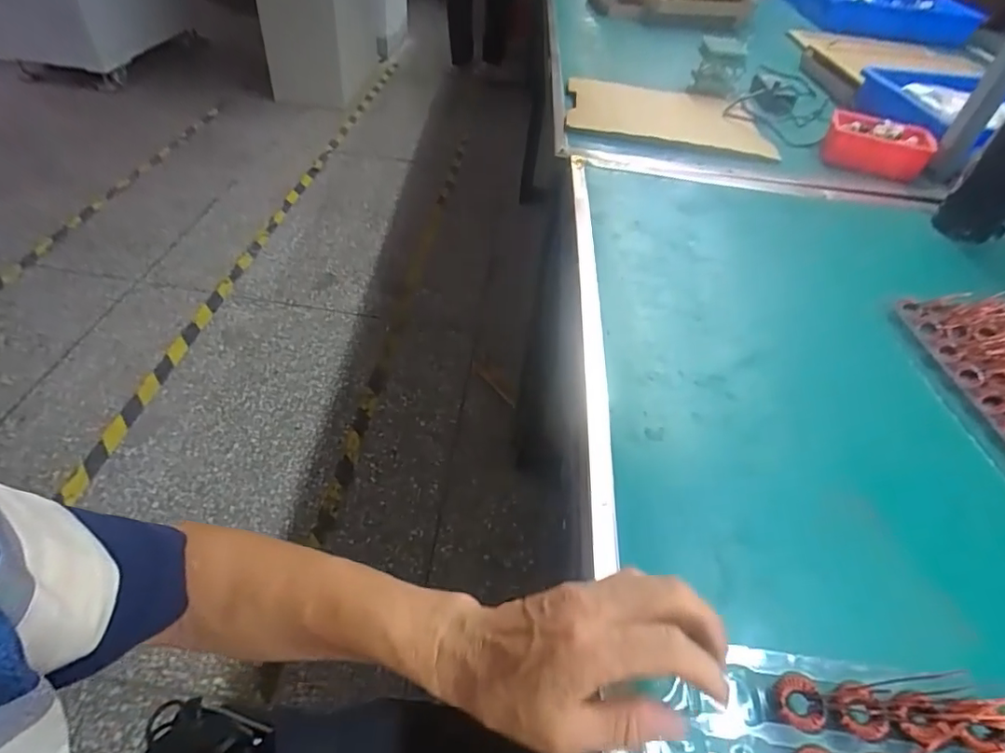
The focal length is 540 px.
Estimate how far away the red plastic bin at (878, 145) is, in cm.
94.0
